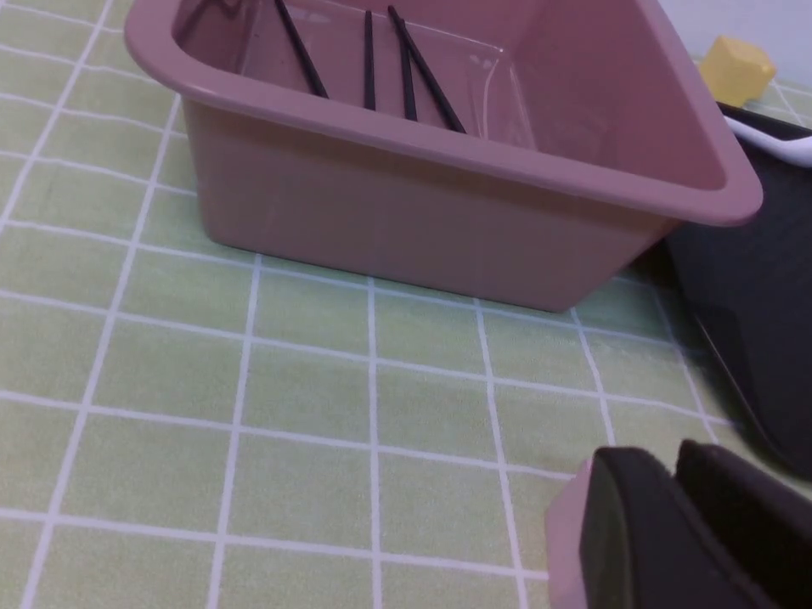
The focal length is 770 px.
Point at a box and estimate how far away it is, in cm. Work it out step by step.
Pixel: (454, 210)
Endpoints: (191, 154), (743, 154)
Size in pixels = 743 - 191 = 552 px
Physical size: about 20.8 cm
Depth = focal length * physical size / size in pixels = 770 * 20.8 / 552 = 29.0 cm
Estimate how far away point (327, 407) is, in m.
0.27
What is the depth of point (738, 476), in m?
0.10
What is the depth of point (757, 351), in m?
0.35
